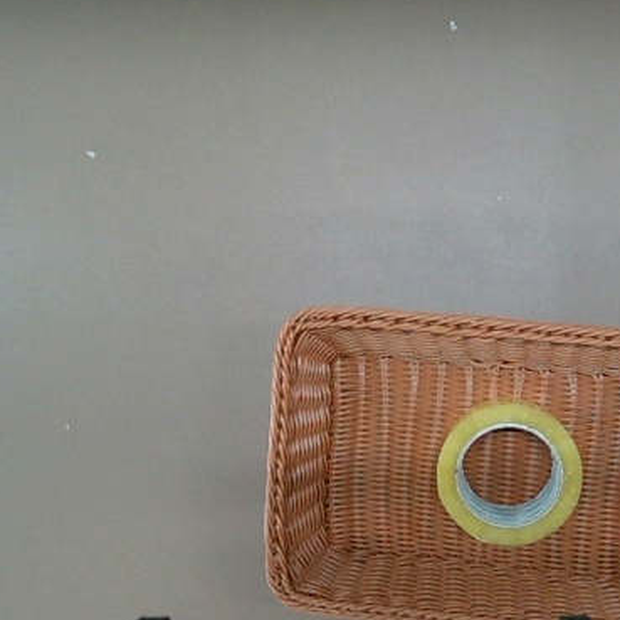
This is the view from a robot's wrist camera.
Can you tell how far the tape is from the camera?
Approx. 50.4 cm

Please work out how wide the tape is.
Approx. 11.2 cm

